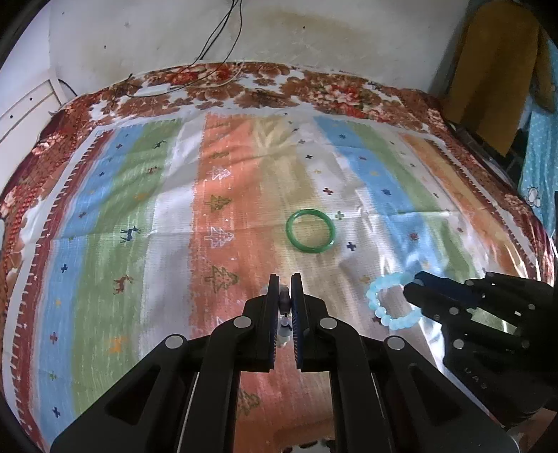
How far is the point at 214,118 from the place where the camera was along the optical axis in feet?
1.69

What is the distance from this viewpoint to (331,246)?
0.31 meters

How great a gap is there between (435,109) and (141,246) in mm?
1308

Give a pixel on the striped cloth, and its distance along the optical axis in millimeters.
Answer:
[174, 207], 321 millimeters

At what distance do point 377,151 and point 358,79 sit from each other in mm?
588

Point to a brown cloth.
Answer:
(494, 65)

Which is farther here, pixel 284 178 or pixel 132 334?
pixel 284 178

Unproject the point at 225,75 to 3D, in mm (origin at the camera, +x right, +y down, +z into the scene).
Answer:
(-215, -593, 690)

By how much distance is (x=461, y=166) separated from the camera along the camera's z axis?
0.63 m

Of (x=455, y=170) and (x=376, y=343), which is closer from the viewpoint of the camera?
(x=376, y=343)

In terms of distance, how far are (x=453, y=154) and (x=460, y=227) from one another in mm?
531

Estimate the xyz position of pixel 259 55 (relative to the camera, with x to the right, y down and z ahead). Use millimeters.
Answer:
(-88, -730, 723)

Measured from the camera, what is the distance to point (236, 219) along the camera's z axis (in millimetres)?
325

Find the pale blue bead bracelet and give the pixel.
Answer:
(384,303)

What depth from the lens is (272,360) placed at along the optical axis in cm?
6.7

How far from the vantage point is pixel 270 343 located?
0.233 feet

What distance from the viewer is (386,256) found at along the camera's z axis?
314 mm

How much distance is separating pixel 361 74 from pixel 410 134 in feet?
1.41

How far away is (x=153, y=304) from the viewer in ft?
0.73

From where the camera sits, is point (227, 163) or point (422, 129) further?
point (422, 129)

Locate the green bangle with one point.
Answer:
[310, 231]
